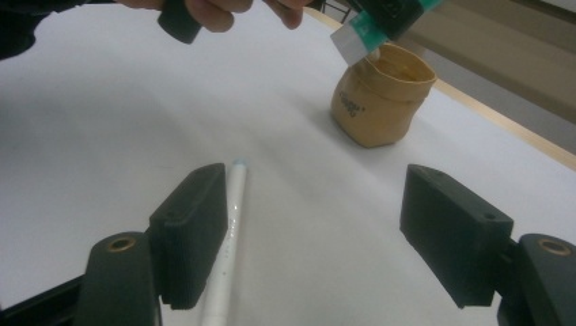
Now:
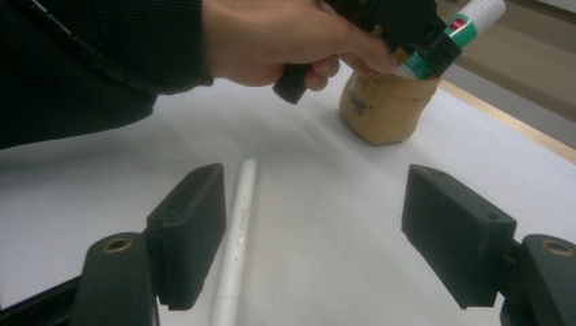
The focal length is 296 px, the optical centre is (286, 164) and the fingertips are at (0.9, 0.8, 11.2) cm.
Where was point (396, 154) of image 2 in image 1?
[389, 156]
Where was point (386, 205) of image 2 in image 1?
[381, 207]
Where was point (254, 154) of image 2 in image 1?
[244, 158]
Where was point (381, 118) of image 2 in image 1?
[373, 121]
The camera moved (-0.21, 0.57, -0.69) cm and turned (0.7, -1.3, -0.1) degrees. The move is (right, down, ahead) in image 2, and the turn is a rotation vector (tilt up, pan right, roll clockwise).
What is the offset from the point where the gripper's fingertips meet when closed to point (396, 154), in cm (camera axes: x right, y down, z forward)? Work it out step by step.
Same point in image 1: (389, 156)
Lens distortion: small
Corrected for the turn = (389, 156) rotated by (-0.7, 1.3, 0.1) degrees = (397, 160)
Parallax in y = 160 - 154 = 6 px, too small to triangulate
Depth by eye ~ 29.7 cm
Right of the camera = (x - centre x) * depth / focal length = (396 - 286) * 29.7 / 296 = 11.0 cm
Down from the camera = (y - centre y) * depth / focal length = (154 - 164) * 29.7 / 296 = -1.0 cm
Offset = (right, down, depth) - fingertips = (11.0, -1.0, 29.7) - (0.9, 0.8, 11.2) = (10.1, -1.8, 18.5) cm
Between the fingers? no
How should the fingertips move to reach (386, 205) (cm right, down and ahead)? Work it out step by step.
Same point in image 1: (381, 207)
Lens distortion: small
Corrected for the turn = (381, 207) rotated by (-0.7, 1.3, 0.1) degrees = (389, 211)
Parallax in y = 211 - 205 = 6 px, too small to triangulate
Depth by eye ~ 24.3 cm
Right of the camera = (x - centre x) * depth / focal length = (386 - 286) * 24.3 / 296 = 8.2 cm
Down from the camera = (y - centre y) * depth / focal length = (205 - 164) * 24.3 / 296 = 3.4 cm
Offset = (right, down, depth) - fingertips = (8.2, 3.4, 24.3) - (0.9, 0.8, 11.2) = (7.3, 2.6, 13.1) cm
Between the fingers? no
